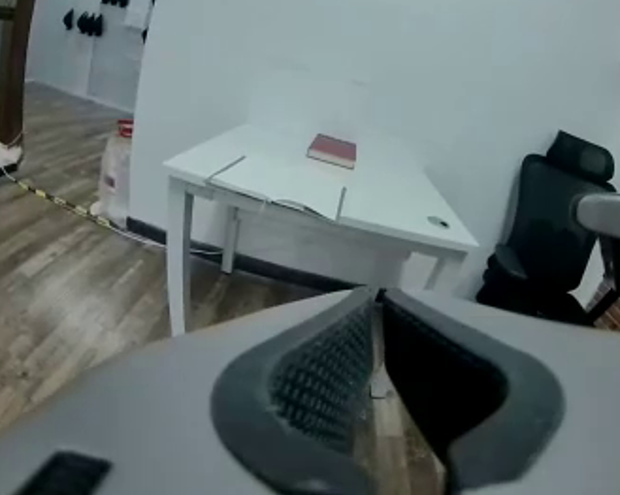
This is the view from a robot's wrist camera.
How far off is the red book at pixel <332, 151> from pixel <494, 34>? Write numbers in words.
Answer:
Eighty-five centimetres.
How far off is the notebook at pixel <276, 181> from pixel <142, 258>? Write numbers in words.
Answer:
One hundred five centimetres.
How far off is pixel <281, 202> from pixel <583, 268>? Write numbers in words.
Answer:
One hundred forty-one centimetres.
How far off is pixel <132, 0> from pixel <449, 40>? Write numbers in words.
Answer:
Three hundred seventy-four centimetres.
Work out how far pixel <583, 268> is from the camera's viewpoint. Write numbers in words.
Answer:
One hundred two centimetres.
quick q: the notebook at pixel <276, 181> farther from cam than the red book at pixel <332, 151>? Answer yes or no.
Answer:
No.
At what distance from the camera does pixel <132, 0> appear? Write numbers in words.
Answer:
Two hundred thirty-eight centimetres.
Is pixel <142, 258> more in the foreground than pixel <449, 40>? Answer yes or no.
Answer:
No.
